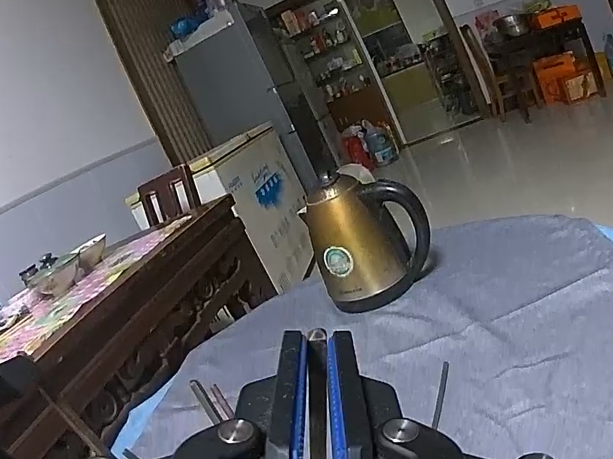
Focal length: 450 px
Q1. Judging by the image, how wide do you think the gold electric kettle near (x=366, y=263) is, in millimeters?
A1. Maybe 195 millimeters.

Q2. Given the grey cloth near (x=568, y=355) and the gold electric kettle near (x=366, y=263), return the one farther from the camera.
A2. Farther: the gold electric kettle

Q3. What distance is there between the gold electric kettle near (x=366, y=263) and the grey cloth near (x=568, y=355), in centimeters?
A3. Close to 35.8 centimeters.

